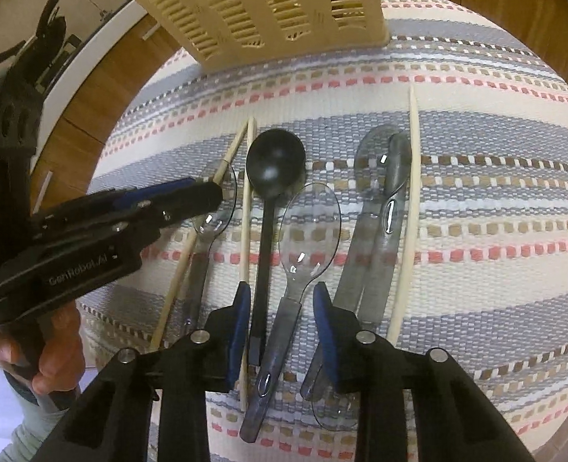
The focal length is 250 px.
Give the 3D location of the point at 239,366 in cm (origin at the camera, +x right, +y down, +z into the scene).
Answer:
(-1.6, 4.7, 7.5)

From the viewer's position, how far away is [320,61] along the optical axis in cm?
16.6

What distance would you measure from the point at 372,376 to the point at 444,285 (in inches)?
3.01

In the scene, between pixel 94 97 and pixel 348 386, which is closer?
pixel 348 386

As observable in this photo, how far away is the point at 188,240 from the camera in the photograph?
16.9cm

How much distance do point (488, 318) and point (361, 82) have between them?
0.174 meters

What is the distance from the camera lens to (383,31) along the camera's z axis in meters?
0.138

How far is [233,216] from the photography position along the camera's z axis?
0.525 ft

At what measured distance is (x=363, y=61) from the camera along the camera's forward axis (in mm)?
153

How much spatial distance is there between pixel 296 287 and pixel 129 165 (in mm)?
219

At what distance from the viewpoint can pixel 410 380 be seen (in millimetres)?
62

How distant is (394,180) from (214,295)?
0.130 meters

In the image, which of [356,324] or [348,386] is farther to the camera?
[356,324]

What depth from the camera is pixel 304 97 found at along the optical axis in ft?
0.533

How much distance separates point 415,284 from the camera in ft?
0.375

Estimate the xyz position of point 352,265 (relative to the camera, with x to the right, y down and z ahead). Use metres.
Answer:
(0.036, 0.018, 0.127)

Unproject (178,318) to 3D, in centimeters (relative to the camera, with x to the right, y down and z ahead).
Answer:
(-7.6, 6.3, 15.9)

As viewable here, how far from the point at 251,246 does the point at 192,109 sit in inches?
5.98

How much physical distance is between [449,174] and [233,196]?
139 millimetres

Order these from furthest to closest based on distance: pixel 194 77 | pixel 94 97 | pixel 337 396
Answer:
pixel 94 97, pixel 194 77, pixel 337 396

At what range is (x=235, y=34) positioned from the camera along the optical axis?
0.514ft

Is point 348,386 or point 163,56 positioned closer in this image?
point 348,386

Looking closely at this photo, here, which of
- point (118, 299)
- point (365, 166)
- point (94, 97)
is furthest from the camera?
point (94, 97)
